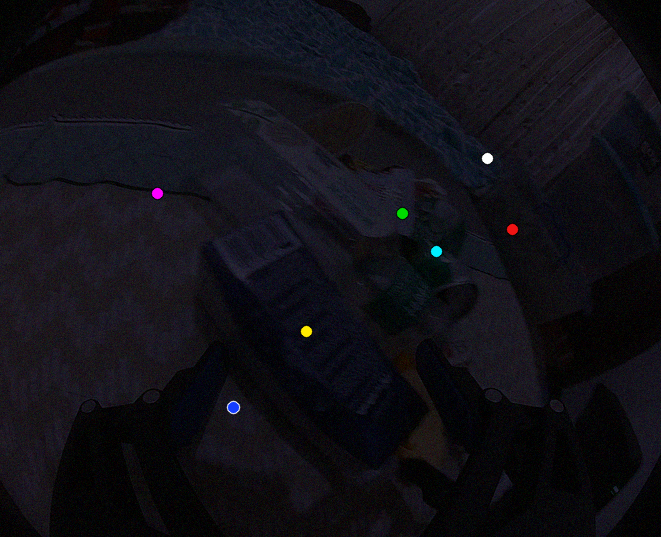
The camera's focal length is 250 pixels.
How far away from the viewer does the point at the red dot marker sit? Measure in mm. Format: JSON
{"result_mm": 546}
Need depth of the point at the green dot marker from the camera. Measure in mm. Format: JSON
{"result_mm": 188}
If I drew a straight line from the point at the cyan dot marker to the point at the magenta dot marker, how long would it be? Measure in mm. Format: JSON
{"result_mm": 196}
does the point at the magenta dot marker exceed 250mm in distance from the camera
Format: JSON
{"result": false}
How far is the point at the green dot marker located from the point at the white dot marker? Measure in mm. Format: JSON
{"result_mm": 860}
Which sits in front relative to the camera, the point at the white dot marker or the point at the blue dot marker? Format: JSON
{"result": "point at the blue dot marker"}
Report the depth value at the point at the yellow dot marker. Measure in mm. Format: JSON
{"result_mm": 95}
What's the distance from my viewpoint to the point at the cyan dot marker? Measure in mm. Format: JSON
{"result_mm": 167}
